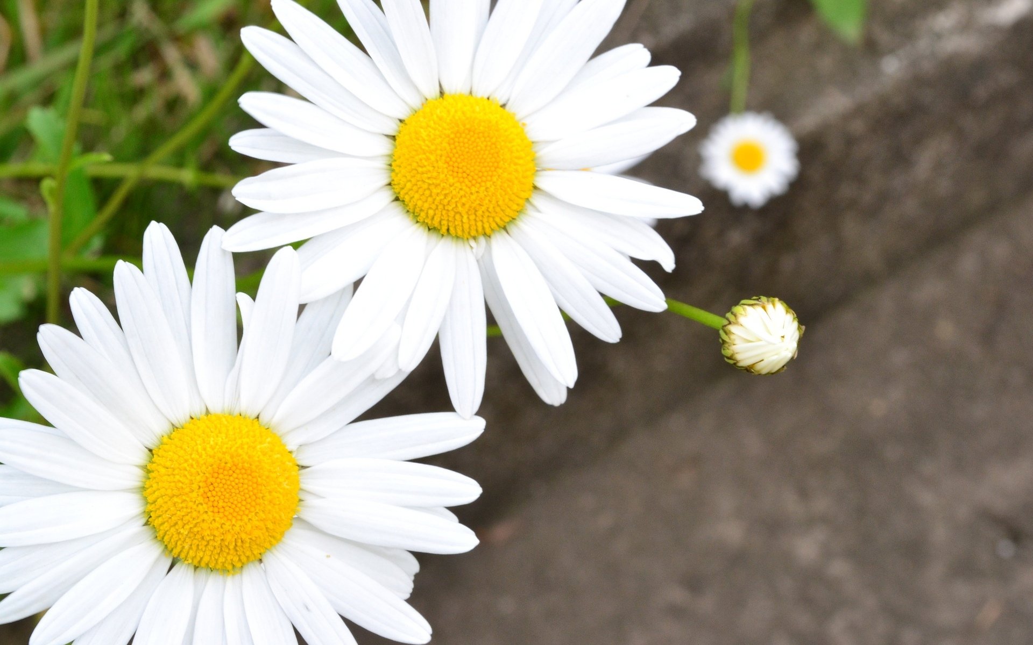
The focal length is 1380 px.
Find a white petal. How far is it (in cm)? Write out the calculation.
Pixel: (396, 438)
Edges: (295, 453), (482, 426)
Apparent span = √((482 - 295)² + (453 - 426)²) = 189 px
Actual span ≈ 2.4 cm
Depth = focal length × actual span / apparent span = 1380 × 2.4 / 189 = 17.5 cm
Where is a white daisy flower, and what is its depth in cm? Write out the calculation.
Pixel: (750, 158)
Edges: (704, 142), (796, 173)
Apparent span = √((796 - 704)² + (173 - 142)²) = 97 px
Actual span ≈ 1.9 cm
Depth = focal length × actual span / apparent span = 1380 × 1.9 / 97 = 27.0 cm
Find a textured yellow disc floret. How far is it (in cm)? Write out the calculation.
Pixel: (220, 490)
Edges: (168, 550), (274, 435)
Apparent span = √((274 - 168)² + (550 - 435)²) = 156 px
Actual span ≈ 2.0 cm
Depth = focal length × actual span / apparent span = 1380 × 2.0 / 156 = 17.7 cm
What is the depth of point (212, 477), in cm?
17.0
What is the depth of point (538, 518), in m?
0.32
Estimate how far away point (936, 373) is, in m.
0.33
